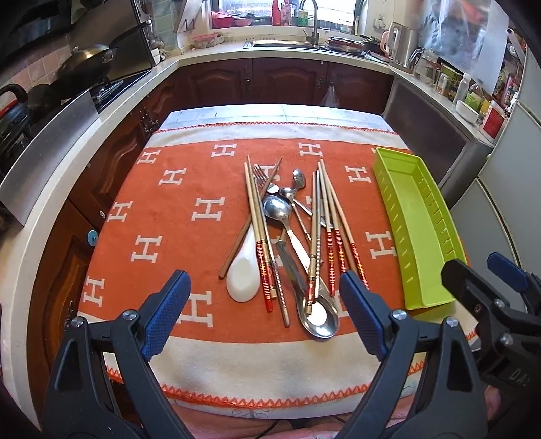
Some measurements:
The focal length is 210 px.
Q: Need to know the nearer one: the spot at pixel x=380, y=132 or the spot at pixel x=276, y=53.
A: The spot at pixel x=380, y=132
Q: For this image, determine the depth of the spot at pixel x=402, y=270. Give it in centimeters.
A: Around 24.0 cm
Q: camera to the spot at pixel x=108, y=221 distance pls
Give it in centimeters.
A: Around 29.5 cm
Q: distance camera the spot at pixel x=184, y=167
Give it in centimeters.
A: Around 37.3 cm
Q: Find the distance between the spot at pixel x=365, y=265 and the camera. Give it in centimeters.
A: Around 25.7 cm
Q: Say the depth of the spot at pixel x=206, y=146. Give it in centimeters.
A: Around 41.3 cm
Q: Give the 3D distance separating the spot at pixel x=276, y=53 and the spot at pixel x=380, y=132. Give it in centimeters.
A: Around 63.9 cm
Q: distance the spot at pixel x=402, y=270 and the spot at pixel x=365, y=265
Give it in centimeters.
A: Around 5.9 cm
